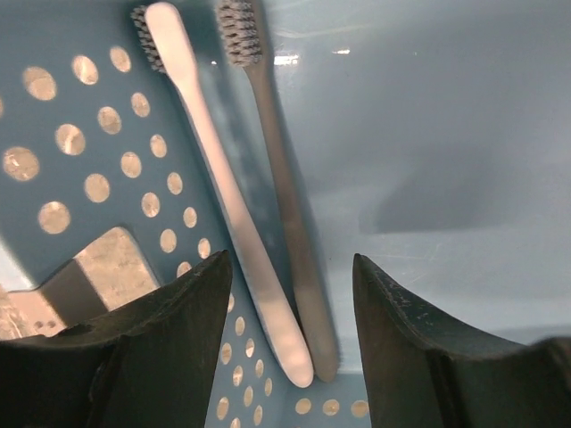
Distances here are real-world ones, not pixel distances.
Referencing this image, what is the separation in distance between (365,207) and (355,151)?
0.024 meters

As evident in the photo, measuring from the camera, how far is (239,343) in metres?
0.173

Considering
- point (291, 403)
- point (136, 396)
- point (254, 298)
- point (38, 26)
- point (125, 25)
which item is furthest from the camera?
point (291, 403)

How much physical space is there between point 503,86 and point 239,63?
0.284 ft

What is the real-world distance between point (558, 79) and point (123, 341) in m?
0.136

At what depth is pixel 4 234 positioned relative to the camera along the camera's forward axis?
0.091m

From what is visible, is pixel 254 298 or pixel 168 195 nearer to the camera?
pixel 168 195

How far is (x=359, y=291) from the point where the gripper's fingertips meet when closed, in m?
0.033

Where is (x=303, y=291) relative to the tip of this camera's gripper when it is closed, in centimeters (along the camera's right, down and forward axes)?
(0.6, 1.7, 2.6)

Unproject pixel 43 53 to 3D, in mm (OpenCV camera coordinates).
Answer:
(-62, -41, 101)

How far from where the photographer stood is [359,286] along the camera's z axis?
12.5cm

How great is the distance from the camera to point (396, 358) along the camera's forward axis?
0.246 ft

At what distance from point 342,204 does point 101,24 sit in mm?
101

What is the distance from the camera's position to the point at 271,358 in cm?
19.5

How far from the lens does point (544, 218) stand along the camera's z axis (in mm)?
137

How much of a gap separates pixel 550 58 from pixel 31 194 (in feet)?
0.487

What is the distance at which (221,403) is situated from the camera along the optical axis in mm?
161

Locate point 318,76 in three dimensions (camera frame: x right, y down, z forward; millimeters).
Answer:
(12, -47, 130)

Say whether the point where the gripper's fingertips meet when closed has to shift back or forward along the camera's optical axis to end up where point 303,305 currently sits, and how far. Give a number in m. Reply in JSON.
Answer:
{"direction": "forward", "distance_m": 0.030}

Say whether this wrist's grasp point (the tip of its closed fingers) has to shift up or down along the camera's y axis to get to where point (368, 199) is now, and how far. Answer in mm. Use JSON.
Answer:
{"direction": "up", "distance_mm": 24}

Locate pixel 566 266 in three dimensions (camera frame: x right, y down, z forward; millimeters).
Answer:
(111, 21, 144)

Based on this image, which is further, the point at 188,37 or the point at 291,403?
the point at 291,403

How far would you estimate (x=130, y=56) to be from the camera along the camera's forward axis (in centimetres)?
12.9

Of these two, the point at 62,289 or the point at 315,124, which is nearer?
the point at 62,289

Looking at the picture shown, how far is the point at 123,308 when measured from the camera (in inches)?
3.60

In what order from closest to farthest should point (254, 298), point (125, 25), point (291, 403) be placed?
point (125, 25), point (254, 298), point (291, 403)

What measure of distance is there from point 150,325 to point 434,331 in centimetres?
5.7
